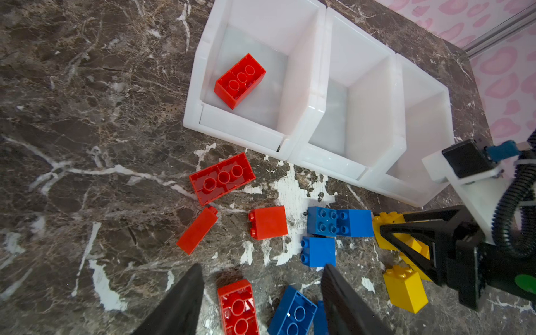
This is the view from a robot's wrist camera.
how much to move the arm left or right and up or down so it lines up with the small red square plastic brick at (239, 81)
In millimetres, please. A rough figure will do.
=> 24 millimeters to the left, 71 millimeters up
how far from the red lego at (226, 176) are the gripper tips right now
In millimetres, please. A rough figure will do.
=> 122 millimeters
In which direction and by how much should the end effector translate sideways to align with the blue brick at (319, 247), in millimetres? A rough figure will do.
=> 73 millimeters to the right
By how much should the gripper move forward to bring its tips level with the small red square plastic brick at (239, 81), in millimetres? A rough figure will do.
=> 190 millimeters
What is the distance between the camera and the blue brick at (319, 247), in millimetres? A rough figure will do.
=> 232 millimeters
